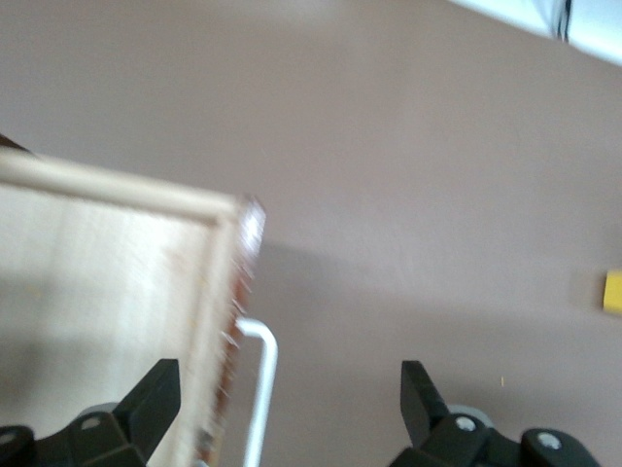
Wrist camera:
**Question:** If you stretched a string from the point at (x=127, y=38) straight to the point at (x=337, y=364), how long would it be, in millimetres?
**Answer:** 416 millimetres.

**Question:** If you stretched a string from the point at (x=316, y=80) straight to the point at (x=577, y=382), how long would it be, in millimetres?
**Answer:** 519 millimetres.

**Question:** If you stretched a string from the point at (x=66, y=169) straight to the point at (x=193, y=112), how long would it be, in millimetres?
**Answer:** 194 millimetres.

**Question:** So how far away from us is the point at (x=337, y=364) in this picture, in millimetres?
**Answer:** 422 millimetres.

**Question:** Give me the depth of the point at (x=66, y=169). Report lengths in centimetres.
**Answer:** 23.3 centimetres.

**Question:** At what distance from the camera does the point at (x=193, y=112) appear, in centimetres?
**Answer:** 40.2 centimetres.

